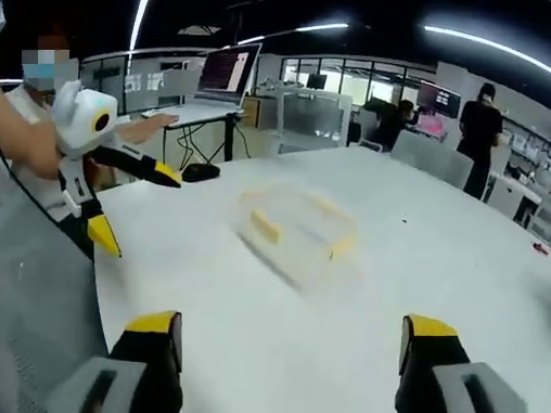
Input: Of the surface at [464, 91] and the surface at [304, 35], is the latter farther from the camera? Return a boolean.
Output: true
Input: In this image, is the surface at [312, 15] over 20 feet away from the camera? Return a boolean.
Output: false
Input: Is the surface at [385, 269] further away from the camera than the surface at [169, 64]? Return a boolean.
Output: false
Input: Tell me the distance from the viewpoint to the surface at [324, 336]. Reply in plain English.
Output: Somewhere near 0.7 feet.
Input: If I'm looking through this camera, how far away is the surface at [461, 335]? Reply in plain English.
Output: The camera is 0.7 feet from the surface at [461, 335].
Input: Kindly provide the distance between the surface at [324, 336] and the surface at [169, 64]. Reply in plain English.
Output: It's about 19.0 feet.
